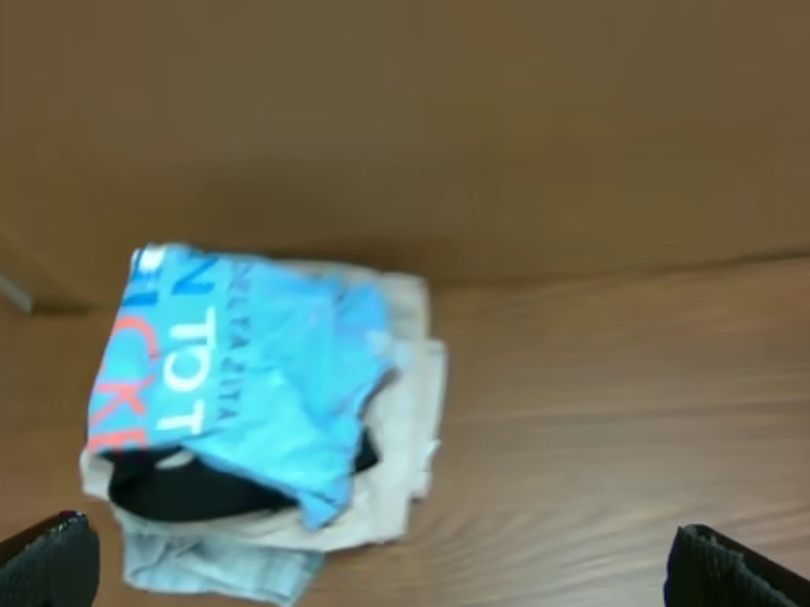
How much more forward travel do the fingers need to be level with the blue cloth at column 246, row 366 in millimetres? Roughly is fine. Just the number.
329

Along the approach axis only, how far from the fingertips to the black garment at column 189, row 491 in millimetres? Roughly is fine. Just the number.
275

is the black garment at column 189, row 491 more right than the gripper fingers
Nope.

how much left or right till im lined up with the blue cloth at column 246, row 366
Measure in millimetres. Roughly is fine. Just the number. Count right as positive.
-107

